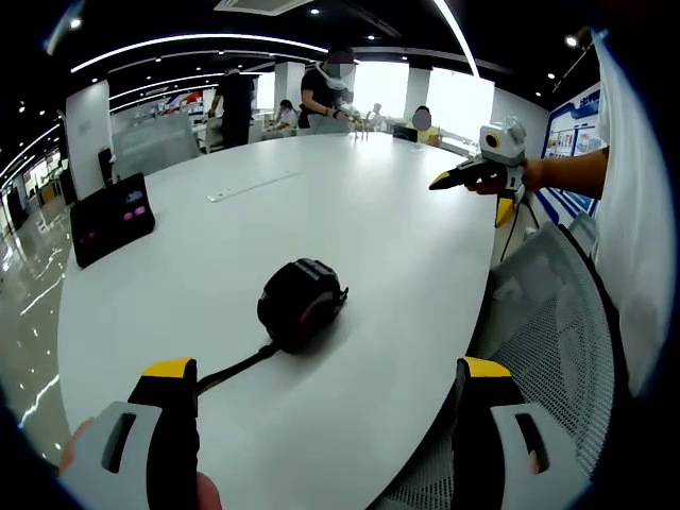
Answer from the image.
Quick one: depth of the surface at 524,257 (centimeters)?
That's 28.0 centimeters.

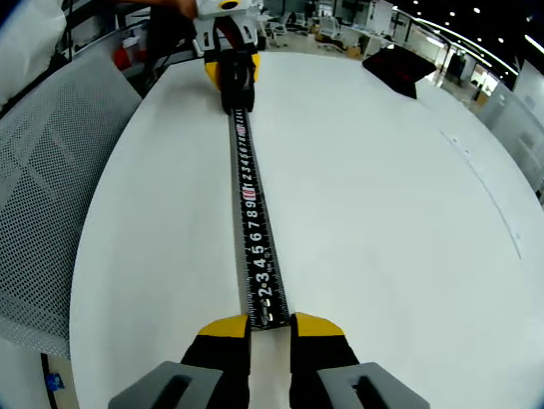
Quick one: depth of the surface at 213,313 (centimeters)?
That's 12.5 centimeters.

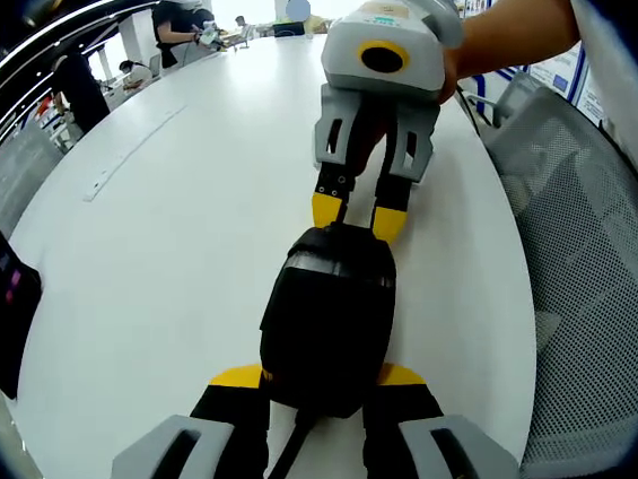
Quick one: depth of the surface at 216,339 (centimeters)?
That's 14.5 centimeters.

